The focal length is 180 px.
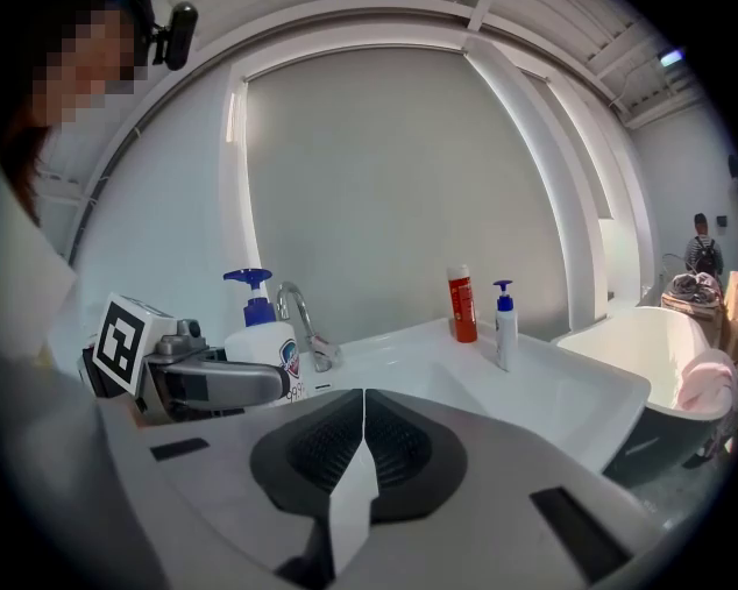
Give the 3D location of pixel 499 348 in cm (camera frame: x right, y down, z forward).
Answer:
(25.2, 10.3, 28.5)

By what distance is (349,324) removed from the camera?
2.123ft

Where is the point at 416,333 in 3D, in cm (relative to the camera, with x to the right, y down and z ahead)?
(14.5, 11.9, 52.5)

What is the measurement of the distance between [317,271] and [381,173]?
1.503 feet

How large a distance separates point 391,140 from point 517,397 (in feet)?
3.010

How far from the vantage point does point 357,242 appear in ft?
2.060

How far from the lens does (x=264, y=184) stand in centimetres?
60.7

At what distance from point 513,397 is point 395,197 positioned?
2.254 feet

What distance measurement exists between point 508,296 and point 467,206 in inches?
20.72

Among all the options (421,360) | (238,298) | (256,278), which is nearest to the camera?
(256,278)

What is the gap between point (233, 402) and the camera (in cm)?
8.6

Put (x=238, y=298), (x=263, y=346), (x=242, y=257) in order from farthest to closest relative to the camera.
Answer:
(x=242, y=257) → (x=238, y=298) → (x=263, y=346)

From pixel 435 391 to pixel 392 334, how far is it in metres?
0.270

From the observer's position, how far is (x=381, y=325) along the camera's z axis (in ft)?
2.124

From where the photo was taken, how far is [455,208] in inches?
24.58

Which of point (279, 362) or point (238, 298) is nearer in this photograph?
point (279, 362)

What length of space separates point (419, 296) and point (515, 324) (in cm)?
39.1

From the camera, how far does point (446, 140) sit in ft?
1.981

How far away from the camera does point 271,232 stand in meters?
0.622

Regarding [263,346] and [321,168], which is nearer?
[263,346]

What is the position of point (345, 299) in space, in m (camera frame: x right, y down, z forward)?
(-0.088, 0.017, 0.641)

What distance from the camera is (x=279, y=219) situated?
24.36 inches

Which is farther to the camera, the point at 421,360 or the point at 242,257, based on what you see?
the point at 242,257
